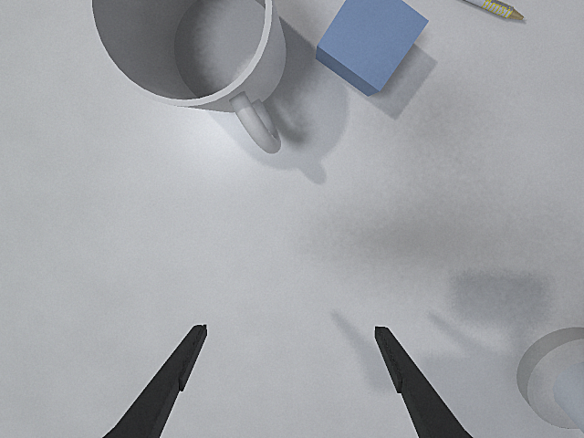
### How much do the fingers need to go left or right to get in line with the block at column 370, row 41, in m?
0.048 metres right

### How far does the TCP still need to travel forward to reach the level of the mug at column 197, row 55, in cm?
Approximately 15.4 centimetres

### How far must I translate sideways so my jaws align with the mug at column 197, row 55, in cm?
7.0 centimetres left

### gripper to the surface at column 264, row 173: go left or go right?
Left

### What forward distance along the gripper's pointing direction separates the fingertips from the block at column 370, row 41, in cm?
Approximately 10.5 centimetres

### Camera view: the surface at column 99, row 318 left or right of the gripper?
Left

